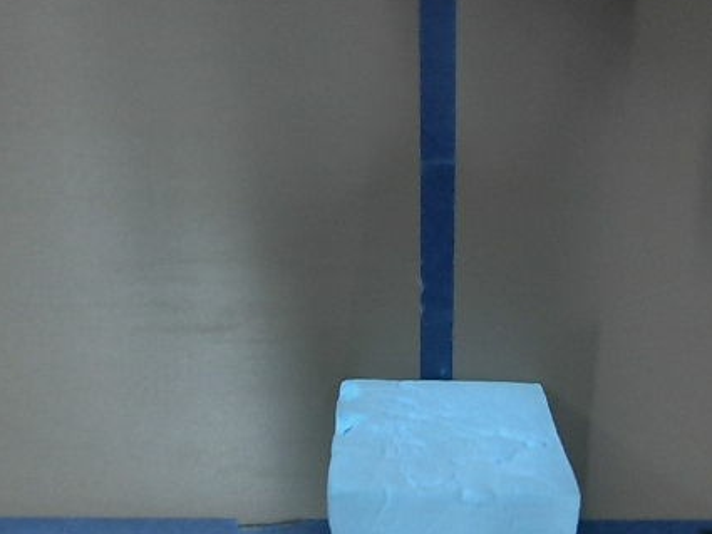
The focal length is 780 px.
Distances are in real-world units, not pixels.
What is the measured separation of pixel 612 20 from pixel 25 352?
0.642 ft

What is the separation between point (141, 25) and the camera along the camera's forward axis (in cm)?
21.1

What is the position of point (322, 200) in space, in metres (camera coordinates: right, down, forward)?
(-0.009, -0.019, 0.222)

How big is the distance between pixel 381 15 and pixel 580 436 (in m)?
0.139

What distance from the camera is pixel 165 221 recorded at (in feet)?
0.745

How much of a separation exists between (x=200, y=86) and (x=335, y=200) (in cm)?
4.8

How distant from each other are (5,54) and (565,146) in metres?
0.155

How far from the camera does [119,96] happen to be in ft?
0.713

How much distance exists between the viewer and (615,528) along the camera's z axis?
0.813ft

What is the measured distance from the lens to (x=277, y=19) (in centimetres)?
20.8

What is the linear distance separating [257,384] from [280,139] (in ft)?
0.248

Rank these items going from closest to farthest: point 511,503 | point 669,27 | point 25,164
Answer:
point 511,503, point 669,27, point 25,164

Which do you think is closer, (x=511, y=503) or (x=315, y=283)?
(x=511, y=503)

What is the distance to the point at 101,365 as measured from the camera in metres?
0.242

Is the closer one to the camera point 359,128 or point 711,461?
point 359,128

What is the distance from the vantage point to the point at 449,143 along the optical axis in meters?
0.215

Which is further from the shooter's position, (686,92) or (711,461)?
(711,461)

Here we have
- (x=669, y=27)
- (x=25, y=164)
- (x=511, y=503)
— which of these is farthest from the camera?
(x=25, y=164)

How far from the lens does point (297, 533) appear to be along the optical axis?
0.255 m

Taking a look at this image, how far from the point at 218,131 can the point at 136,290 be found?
55mm

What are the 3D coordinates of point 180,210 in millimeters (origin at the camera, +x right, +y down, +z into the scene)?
(-50, -16, 226)

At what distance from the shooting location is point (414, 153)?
217mm

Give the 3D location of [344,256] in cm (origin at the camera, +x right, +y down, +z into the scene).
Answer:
(-0.3, -0.3, 22.7)
